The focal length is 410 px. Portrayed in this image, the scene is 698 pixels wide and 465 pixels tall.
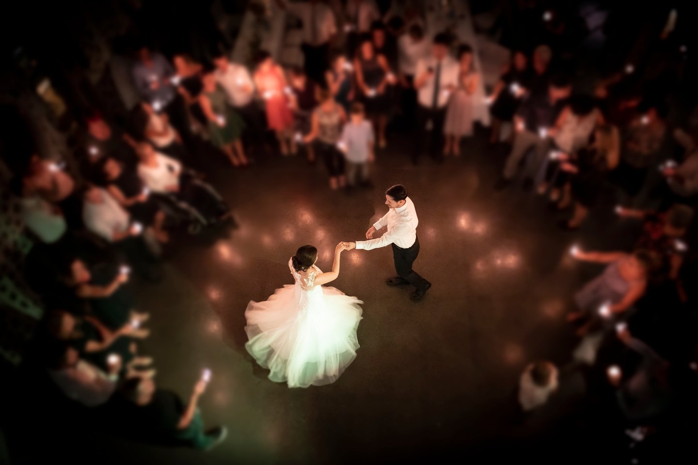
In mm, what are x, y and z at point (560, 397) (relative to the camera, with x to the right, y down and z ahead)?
(1830, 1432, 3516)

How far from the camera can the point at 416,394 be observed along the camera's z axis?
363 centimetres

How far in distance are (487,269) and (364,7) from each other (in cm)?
409

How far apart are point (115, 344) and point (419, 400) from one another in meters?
2.78

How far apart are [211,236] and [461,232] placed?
302cm

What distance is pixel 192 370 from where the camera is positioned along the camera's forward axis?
3.89 metres

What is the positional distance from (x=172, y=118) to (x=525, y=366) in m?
5.24

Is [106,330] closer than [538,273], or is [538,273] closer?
[106,330]

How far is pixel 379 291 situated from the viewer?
4324 mm

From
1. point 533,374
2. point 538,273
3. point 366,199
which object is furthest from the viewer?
point 366,199

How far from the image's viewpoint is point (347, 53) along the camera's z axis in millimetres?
6340

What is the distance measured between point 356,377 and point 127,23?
234 inches

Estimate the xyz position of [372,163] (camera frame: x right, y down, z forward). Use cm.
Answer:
(33, -94, 559)

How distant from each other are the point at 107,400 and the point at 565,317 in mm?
4165

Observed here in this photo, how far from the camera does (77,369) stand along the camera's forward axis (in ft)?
10.2

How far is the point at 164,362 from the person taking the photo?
155 inches

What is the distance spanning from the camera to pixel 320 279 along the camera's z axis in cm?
337

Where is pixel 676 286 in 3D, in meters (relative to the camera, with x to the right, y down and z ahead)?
(2.72, 0.45, 3.37)

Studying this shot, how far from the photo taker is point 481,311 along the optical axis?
411cm

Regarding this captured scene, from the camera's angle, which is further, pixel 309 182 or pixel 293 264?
pixel 309 182

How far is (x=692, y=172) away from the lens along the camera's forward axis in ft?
13.3

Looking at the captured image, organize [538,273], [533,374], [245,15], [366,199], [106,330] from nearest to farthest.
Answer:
[533,374], [106,330], [538,273], [366,199], [245,15]

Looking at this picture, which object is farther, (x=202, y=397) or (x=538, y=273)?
(x=538, y=273)
